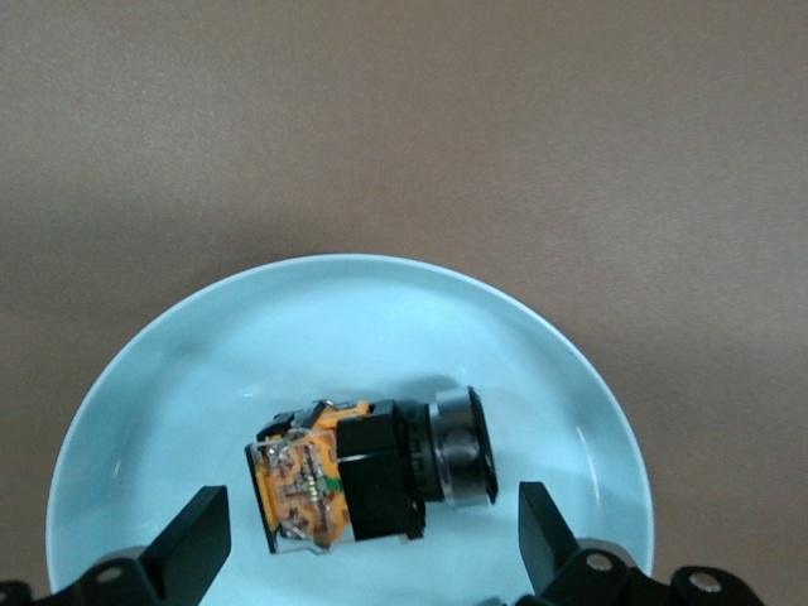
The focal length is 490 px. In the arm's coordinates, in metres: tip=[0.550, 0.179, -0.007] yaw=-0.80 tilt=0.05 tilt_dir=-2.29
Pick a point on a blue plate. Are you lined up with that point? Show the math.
Blue plate: at (282, 335)
Where the gripper would land: (377, 493)
Error right in the picture ≈ -0.030 m
Error up in the picture ≈ 0.054 m
Picture right, in the arm's axes = (cos(yaw), sin(yaw)) = (cos(-0.80), sin(-0.80)) = (0.697, -0.717)
Picture up, in the arm's axes = (-sin(yaw), cos(yaw)) = (0.717, 0.697)
Move = error right × picture right + error up × picture up = -0.030 × (0.697, -0.717) + 0.054 × (0.717, 0.697) = (0.018, 0.059) m
Target = tip + move = (0.550, 0.179) + (0.018, 0.059) = (0.568, 0.238) m
Distance to move = √(0.018² + 0.059²) = 0.062 m
Lined up (within 0.02 m)? 0.062 ≥ 0.02, so no
